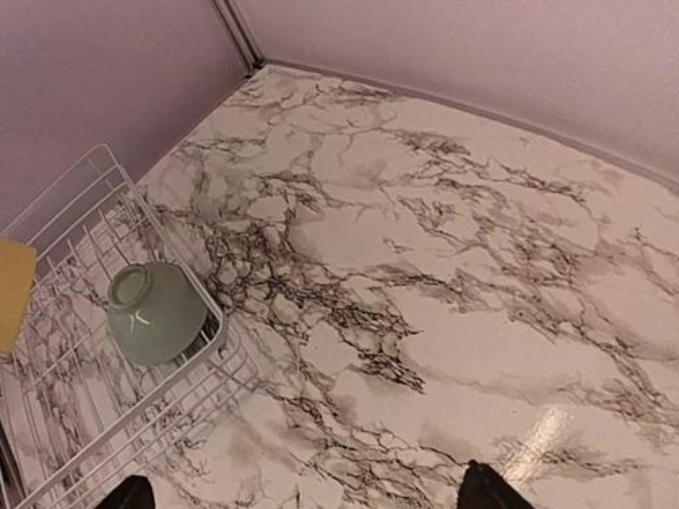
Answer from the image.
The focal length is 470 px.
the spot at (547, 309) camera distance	38 centimetres
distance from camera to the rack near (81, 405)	46 centimetres
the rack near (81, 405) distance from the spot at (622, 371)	56 centimetres
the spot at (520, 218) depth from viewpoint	44 centimetres
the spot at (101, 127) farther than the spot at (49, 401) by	19 centimetres
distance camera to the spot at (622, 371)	33 centimetres
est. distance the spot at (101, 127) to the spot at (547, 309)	69 centimetres
